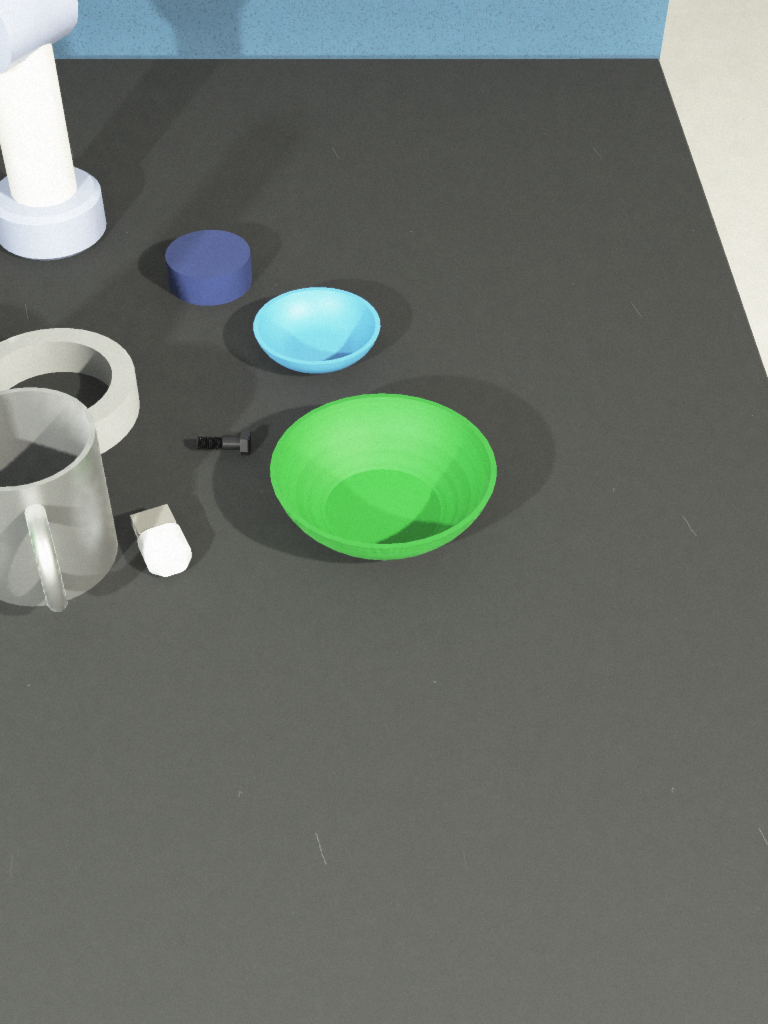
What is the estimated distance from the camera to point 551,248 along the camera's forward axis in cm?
94.4

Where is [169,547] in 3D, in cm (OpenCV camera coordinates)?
(-11.4, 1.9, 71.1)

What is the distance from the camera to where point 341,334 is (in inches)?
34.08

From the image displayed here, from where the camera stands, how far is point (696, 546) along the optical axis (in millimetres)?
739

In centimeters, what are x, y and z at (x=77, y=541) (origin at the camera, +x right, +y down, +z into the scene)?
(-15.7, 1.5, 68.7)

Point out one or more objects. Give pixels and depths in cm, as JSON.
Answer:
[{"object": "bowl", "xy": [383, 475], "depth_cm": 77.2}, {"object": "bolt", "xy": [227, 443], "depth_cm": 78.4}]

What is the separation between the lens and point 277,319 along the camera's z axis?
2.831 ft

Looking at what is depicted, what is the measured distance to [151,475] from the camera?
2.548 feet

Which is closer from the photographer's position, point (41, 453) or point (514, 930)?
point (514, 930)

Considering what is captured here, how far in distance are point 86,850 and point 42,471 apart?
22.8 cm

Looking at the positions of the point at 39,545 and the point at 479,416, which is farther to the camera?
the point at 479,416

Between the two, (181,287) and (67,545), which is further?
(181,287)

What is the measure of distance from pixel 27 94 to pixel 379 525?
373 millimetres

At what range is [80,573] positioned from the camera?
702 mm

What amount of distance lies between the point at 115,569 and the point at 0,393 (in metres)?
0.111

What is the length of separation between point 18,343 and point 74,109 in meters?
0.338

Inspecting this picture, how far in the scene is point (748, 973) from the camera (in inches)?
22.18

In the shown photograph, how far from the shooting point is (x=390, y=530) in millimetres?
741
